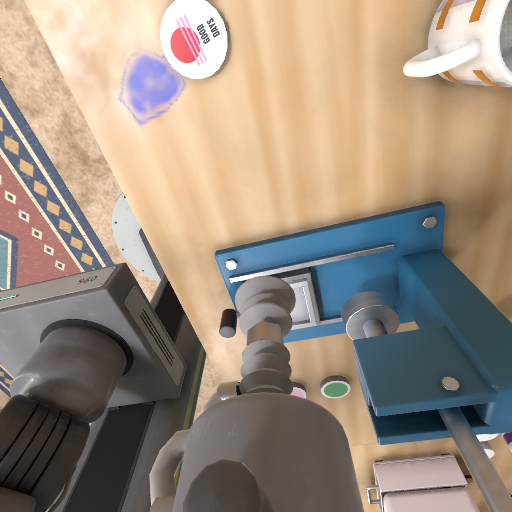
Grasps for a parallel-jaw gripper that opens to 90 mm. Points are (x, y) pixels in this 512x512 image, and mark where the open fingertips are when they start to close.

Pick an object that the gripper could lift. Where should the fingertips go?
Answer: [[313, 388], [356, 382]]

